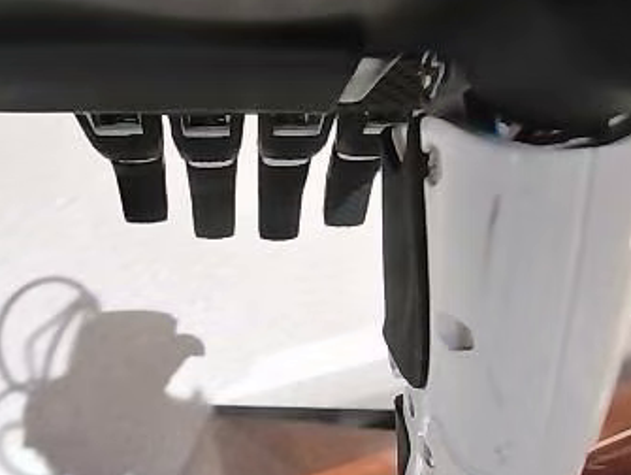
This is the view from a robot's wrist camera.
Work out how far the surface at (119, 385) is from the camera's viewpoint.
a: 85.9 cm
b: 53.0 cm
b

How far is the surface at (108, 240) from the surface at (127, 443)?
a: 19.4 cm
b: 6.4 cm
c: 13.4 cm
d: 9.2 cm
a

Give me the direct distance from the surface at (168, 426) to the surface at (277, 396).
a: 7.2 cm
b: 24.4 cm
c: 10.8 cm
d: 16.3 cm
c

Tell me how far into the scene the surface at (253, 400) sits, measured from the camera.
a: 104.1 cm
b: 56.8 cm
b

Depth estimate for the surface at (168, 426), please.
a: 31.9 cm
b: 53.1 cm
b

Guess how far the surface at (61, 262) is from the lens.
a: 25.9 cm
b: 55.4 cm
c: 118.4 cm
b

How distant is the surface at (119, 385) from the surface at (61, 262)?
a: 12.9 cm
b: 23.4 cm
a

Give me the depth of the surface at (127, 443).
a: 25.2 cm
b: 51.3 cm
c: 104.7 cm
b

